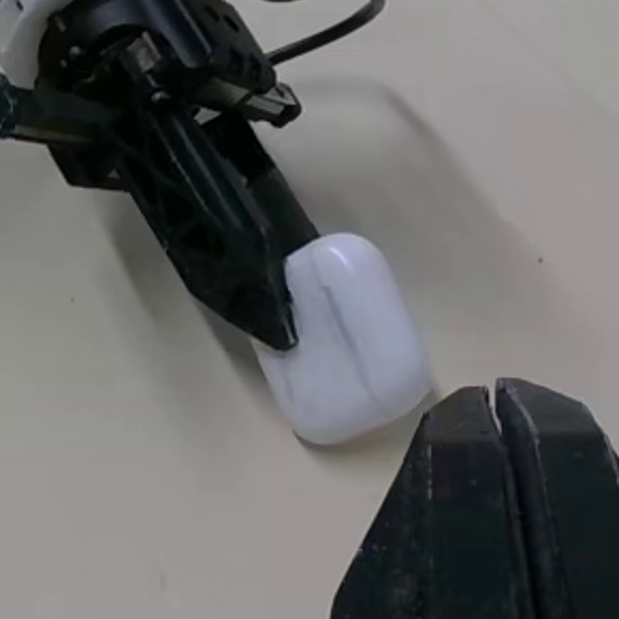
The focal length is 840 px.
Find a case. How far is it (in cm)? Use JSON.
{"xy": [351, 342], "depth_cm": 22.0}
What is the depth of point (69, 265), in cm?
25.7
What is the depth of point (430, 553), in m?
0.065
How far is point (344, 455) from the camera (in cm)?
22.2
